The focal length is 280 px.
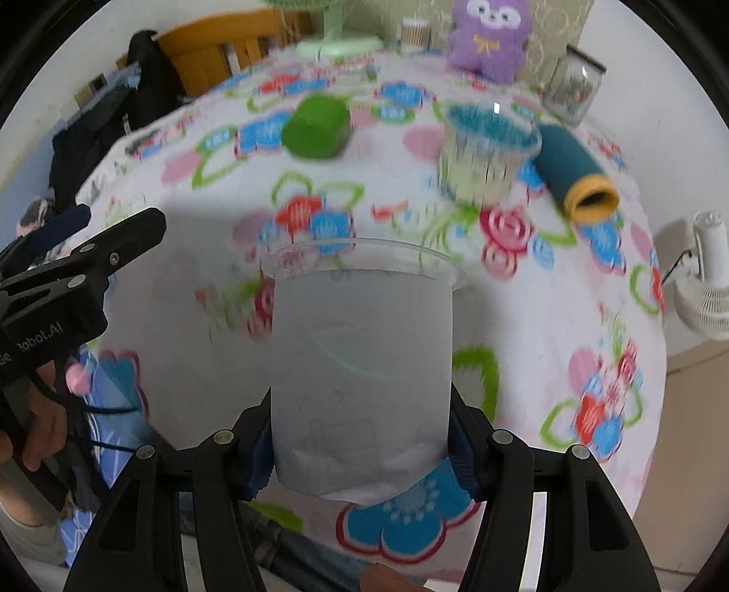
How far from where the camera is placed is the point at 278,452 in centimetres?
7.7

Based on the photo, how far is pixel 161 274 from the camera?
0.607 feet

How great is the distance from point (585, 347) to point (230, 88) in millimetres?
567

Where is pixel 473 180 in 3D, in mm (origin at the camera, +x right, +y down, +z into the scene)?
(79, -94, 174)

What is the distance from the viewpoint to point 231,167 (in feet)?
0.744

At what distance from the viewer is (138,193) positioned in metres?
0.224

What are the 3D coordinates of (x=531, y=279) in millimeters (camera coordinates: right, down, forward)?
(127, -24, 183)

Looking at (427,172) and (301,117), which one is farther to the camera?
(427,172)

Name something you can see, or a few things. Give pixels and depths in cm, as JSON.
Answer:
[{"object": "frosted plastic cup", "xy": [362, 364], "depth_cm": 7.3}]

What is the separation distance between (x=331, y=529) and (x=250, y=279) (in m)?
0.170

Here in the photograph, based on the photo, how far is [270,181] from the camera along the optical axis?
8.53 inches

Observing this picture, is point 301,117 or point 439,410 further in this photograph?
point 301,117

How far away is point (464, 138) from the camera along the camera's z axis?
0.488 ft

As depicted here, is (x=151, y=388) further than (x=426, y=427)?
Yes

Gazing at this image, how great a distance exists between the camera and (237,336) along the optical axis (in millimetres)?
168

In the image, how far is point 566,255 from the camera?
0.630 feet

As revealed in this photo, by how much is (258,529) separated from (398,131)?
46.7 centimetres

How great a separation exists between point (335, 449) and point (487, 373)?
124mm
